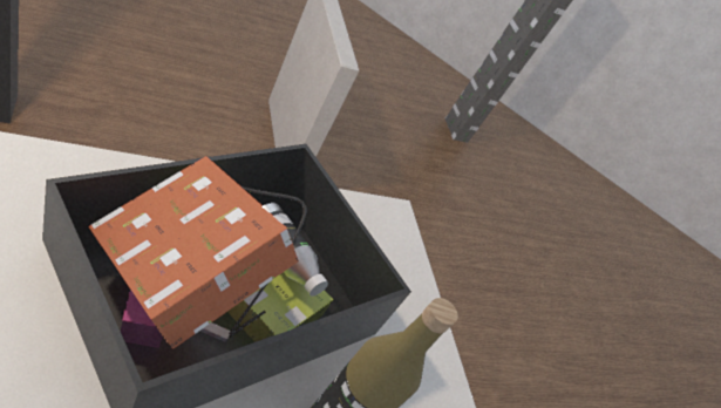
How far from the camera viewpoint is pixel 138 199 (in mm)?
757

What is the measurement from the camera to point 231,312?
0.818 m

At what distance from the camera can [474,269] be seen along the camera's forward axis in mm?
2332

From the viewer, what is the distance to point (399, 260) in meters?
1.048

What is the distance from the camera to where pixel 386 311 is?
0.845 metres

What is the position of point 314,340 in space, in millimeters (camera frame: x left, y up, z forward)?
(60, -179, 767)

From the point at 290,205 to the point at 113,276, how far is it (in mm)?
329

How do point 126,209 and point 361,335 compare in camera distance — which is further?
point 361,335

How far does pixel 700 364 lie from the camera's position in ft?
8.293

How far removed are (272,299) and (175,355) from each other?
0.149 metres

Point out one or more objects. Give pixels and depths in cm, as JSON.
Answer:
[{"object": "box", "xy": [195, 249], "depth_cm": 67.0}, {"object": "bottle", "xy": [373, 385], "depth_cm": 62.3}]

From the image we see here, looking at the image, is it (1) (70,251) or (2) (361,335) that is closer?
(1) (70,251)

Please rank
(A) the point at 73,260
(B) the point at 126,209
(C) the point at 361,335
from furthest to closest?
(C) the point at 361,335 → (B) the point at 126,209 → (A) the point at 73,260

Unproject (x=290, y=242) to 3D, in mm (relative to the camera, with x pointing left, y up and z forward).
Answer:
(81, -44, 683)

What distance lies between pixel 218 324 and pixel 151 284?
185 mm

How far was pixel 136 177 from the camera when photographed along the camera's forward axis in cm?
78.2

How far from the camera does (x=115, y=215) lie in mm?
743

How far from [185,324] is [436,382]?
16.90 inches
